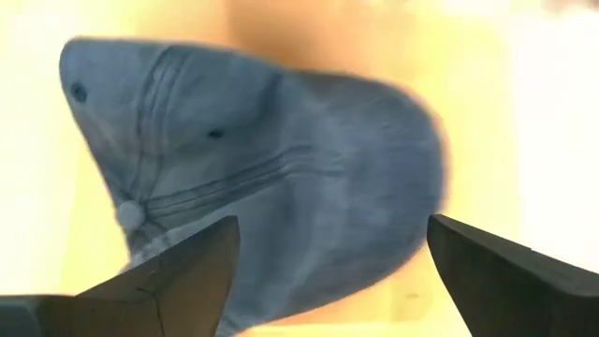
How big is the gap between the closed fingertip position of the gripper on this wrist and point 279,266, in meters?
0.052

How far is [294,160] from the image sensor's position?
154 mm

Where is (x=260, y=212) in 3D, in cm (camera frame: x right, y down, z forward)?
(-2.1, 2.0, 15.4)

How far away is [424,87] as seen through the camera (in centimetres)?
22.6

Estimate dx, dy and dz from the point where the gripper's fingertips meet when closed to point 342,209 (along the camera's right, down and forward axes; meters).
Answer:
(0.010, 0.000, 0.045)

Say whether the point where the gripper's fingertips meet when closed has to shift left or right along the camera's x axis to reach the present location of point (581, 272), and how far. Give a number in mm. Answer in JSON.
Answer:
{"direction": "right", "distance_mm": 48}

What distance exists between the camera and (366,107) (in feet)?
0.535

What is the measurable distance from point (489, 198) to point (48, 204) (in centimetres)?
28.7

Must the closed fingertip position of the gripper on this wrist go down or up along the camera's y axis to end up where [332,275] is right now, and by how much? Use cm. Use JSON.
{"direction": "down", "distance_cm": 3.5}

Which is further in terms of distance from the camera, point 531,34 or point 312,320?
point 531,34

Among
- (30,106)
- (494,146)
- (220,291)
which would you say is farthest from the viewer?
(494,146)

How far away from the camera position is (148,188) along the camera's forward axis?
16.3 centimetres

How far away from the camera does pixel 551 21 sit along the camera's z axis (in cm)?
25.2

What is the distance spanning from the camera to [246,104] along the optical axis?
0.512 feet

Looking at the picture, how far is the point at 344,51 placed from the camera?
0.220 meters

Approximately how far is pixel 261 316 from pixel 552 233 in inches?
8.75

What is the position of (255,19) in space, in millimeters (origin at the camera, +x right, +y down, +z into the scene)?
(-33, -106, 210)

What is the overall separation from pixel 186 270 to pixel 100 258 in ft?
0.453

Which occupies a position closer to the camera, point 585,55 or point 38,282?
point 38,282

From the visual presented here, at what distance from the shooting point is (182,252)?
0.076 meters

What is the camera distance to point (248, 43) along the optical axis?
0.207 m

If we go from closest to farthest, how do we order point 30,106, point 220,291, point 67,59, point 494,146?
point 220,291, point 67,59, point 30,106, point 494,146

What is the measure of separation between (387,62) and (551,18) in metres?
0.156

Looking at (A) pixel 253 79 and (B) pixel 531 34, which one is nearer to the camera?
(A) pixel 253 79

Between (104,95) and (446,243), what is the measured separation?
161mm

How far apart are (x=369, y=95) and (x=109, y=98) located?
0.132 metres

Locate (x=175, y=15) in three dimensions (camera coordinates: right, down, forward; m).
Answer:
(-0.084, -0.104, 0.200)
